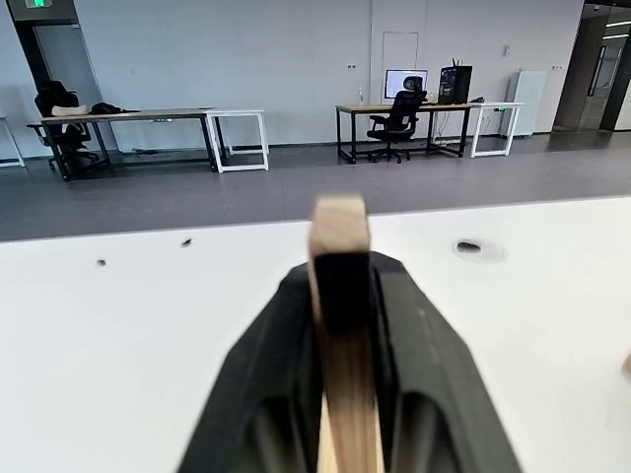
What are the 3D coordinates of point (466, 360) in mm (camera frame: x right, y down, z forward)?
(26, 20, 57)

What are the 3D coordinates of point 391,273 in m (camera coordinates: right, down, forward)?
(0.017, 0.006, 0.077)

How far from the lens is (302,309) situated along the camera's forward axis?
0.07 metres

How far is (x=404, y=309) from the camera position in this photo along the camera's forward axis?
66 mm

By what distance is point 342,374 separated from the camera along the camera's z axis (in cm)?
7.5

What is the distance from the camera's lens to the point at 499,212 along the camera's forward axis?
15.69 inches

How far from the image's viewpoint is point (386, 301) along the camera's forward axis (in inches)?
2.70

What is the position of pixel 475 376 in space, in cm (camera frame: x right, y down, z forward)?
(2.6, 2.2, 5.3)

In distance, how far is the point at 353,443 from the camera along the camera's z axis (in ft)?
0.29

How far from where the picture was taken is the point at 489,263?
294mm

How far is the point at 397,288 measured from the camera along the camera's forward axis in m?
0.07

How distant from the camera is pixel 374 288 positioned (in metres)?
0.07
